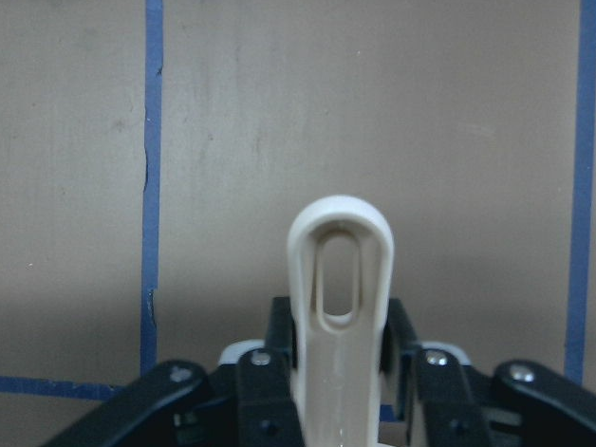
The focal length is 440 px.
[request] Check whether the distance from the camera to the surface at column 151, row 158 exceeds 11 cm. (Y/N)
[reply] Y
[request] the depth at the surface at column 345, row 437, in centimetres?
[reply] 16.7 cm
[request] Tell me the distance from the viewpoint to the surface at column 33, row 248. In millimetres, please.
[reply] 271 mm
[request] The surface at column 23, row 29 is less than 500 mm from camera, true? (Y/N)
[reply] Y
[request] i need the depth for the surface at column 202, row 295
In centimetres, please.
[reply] 25.8 cm
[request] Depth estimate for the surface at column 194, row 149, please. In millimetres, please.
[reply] 262 mm
